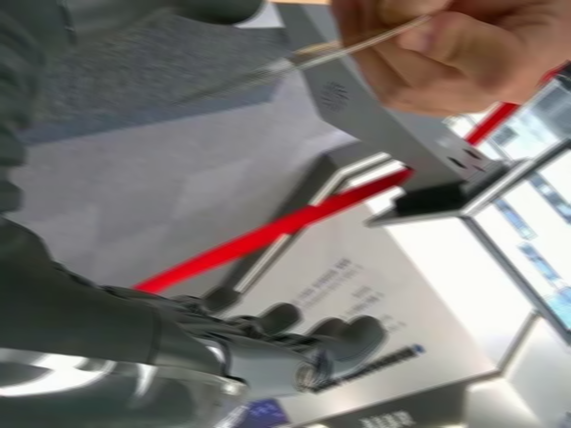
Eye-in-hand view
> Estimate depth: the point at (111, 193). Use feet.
6.8
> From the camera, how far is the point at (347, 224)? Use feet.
12.4
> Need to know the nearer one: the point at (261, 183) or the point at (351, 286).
point at (261, 183)
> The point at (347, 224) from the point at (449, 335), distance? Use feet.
4.4
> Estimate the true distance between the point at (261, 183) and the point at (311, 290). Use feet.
5.4
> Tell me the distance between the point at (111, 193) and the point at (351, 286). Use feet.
8.6
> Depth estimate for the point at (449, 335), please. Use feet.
11.1
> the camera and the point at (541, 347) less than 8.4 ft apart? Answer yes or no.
no
